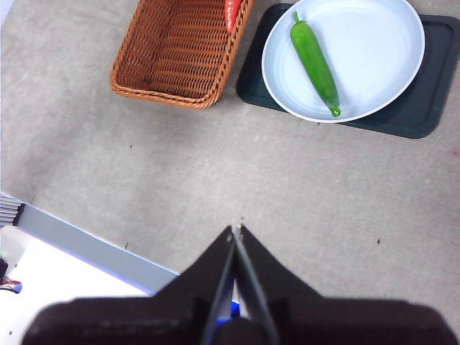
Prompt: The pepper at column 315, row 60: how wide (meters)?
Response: 0.029 m

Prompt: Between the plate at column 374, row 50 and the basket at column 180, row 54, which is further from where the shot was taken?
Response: The basket is the farther one.

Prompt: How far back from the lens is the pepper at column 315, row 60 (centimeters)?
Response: 41.7 cm, roughly.

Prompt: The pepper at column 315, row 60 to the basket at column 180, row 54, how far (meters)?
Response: That's roughly 0.231 m.

